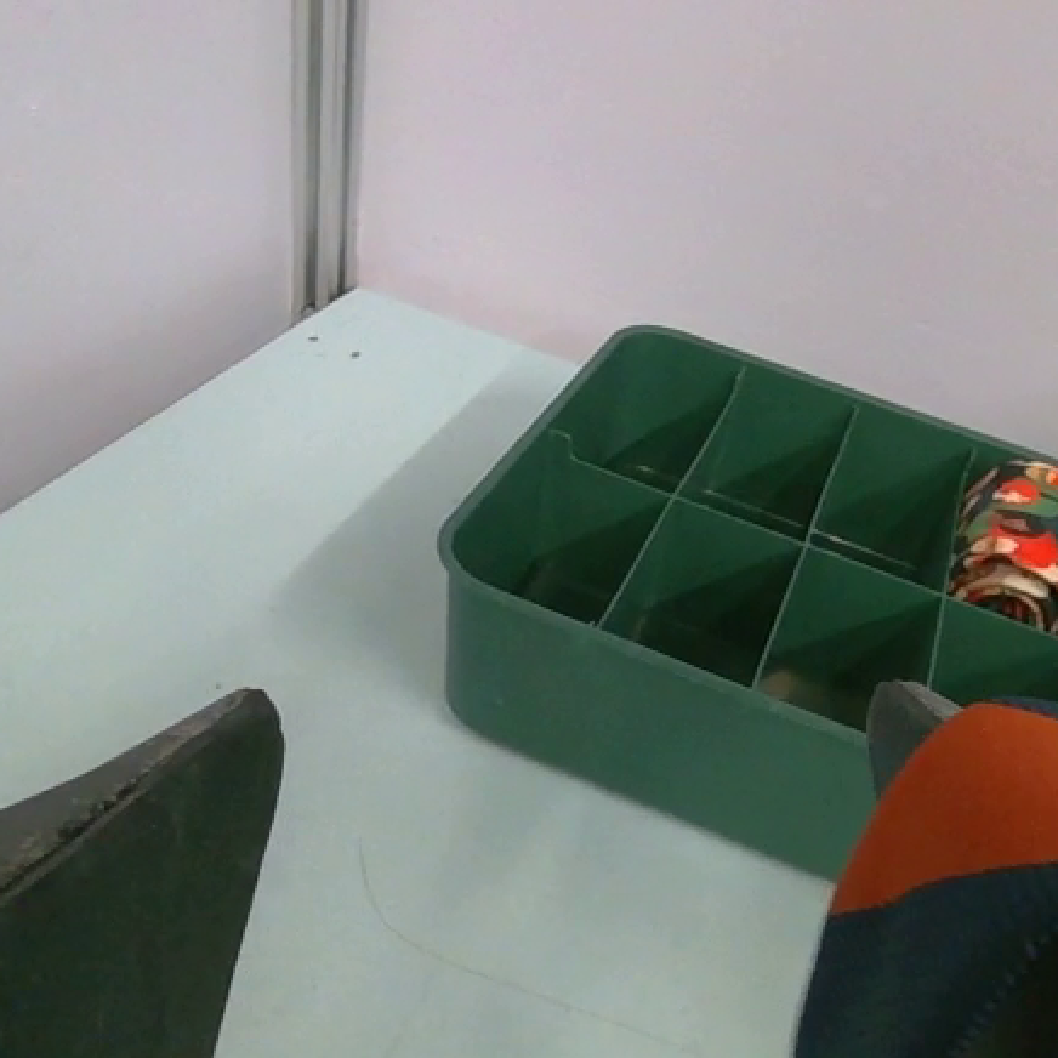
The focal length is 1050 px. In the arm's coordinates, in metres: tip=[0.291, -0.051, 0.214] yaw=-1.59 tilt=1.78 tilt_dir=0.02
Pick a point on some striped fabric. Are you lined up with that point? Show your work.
Striped fabric: at (1027, 814)
Where the gripper would land if lowered vertically: below the picture
Error right in the picture ≈ 0.039 m
Error up in the picture ≈ -0.042 m (measured in the arm's xy plane; from this camera angle, the point appears above the landing spot)
Picture right, in the arm's axes = (cos(yaw), sin(yaw)) = (cos(-1.59), sin(-1.59)) = (-0.019, -1.000)
Picture up, in the arm's axes = (-sin(yaw), cos(yaw)) = (1.000, -0.019)
Move = error right × picture right + error up × picture up = 0.039 × (-0.019, -1.000) + (-0.042) × (1.000, -0.019) = (-0.043, -0.038) m
Goal = tip + move = (0.291, -0.051) + (-0.043, -0.038) = (0.248, -0.089) m
Length of the move = √((-0.043)² + (-0.038)²) = 0.057 m
Lined up (within 0.02 m)? 0.057 ≥ 0.02, so no
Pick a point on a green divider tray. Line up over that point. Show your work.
Green divider tray: at (692, 552)
Where the gripper would land if lowered vertically: below the picture
Error right in the picture ≈ 0.080 m
Error up in the picture ≈ 0.258 m
Picture right, in the arm's axes = (cos(yaw), sin(yaw)) = (cos(-1.59), sin(-1.59)) = (-0.019, -1.000)
Picture up, in the arm's axes = (-sin(yaw), cos(yaw)) = (1.000, -0.019)
Move = error right × picture right + error up × picture up = 0.080 × (-0.019, -1.000) + 0.258 × (1.000, -0.019) = (0.256, -0.085) m
Goal = tip + move = (0.291, -0.051) + (0.256, -0.085) = (0.547, -0.136) m
Length of the move = √(0.256² + (-0.085)²) = 0.270 m
Already lined up (within 0.02 m)? 0.270 ≥ 0.02, so no
